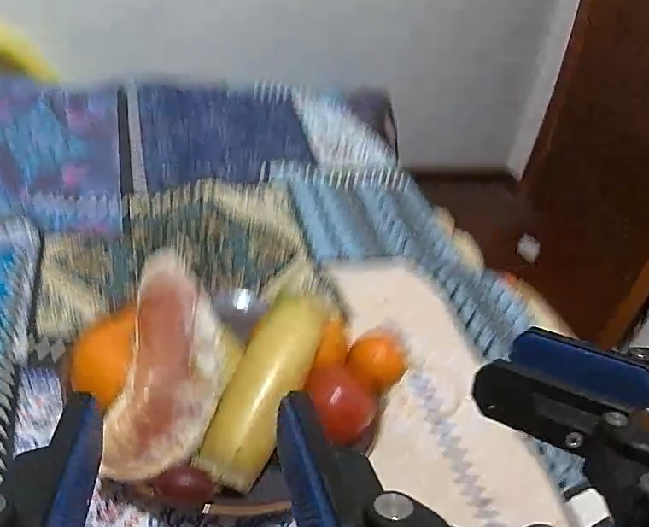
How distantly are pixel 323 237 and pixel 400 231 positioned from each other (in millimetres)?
100

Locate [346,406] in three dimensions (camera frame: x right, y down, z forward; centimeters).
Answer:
(1.4, 7.7, 28.1)

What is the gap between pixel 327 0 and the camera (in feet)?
4.634

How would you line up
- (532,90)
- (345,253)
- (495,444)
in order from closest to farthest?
(495,444) < (345,253) < (532,90)

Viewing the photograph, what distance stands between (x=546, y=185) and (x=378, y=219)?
1.872m

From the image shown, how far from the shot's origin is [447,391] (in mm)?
373

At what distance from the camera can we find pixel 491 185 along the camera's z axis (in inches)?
90.87

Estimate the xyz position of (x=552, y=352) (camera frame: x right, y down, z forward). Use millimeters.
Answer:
(87, 31, 181)

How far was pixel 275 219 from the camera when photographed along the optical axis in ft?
1.602

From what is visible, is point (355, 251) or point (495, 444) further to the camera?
point (355, 251)

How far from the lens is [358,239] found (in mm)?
520

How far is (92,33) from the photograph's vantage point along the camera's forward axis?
1.136 m

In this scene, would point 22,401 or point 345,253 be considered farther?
point 345,253

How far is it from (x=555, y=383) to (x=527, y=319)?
308 mm

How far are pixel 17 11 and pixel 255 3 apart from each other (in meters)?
0.634

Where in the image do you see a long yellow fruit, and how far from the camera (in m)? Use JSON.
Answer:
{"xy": [269, 380], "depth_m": 0.258}

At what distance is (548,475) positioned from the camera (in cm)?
33.4

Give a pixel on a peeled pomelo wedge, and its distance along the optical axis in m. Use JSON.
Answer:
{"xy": [166, 354], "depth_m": 0.236}

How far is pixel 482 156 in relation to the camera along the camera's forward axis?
7.281 feet
